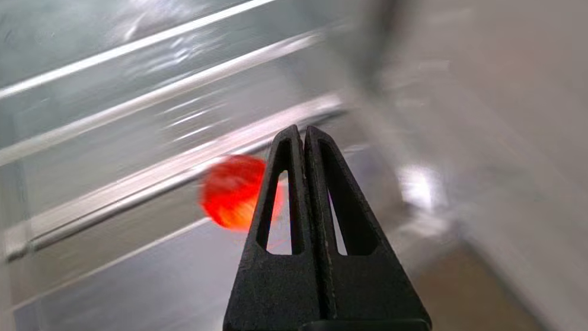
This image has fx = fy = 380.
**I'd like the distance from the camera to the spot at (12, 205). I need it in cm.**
about 42.9 cm

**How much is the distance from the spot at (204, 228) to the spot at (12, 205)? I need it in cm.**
about 22.7 cm

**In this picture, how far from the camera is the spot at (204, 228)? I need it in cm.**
about 50.7 cm

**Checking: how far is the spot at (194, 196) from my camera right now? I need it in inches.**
about 20.0 in

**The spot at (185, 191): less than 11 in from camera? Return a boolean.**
false

